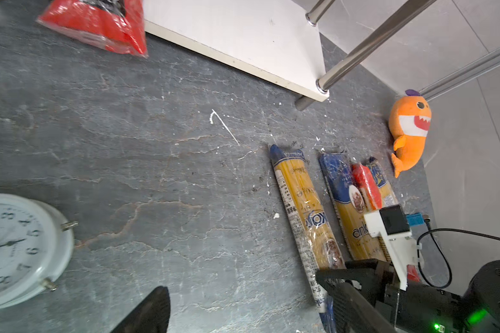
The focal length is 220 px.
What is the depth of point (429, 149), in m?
0.785
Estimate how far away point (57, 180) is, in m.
0.228
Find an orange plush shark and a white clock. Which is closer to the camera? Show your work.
Orange plush shark: pixel (410, 113), depth ~ 59.6 cm
White clock: pixel (8, 234), depth ~ 17.2 cm
Comparison: 17.2 < 59.6
Closer: white clock
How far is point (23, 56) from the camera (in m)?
0.240
